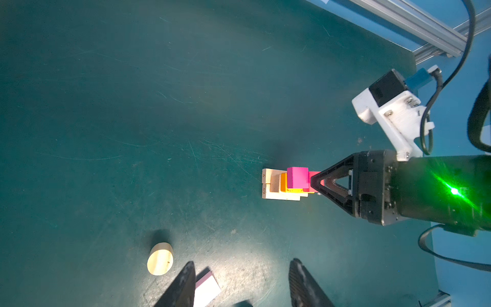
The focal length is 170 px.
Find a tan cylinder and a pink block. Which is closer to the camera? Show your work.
Tan cylinder: pixel (161, 259), depth ≈ 21.7 cm
Pink block: pixel (297, 174), depth ≈ 25.7 cm
Comparison: 21.7 < 25.7
Closer to the camera: tan cylinder
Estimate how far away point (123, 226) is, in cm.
22.8
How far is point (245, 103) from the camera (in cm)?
30.9
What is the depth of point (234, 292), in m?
0.279
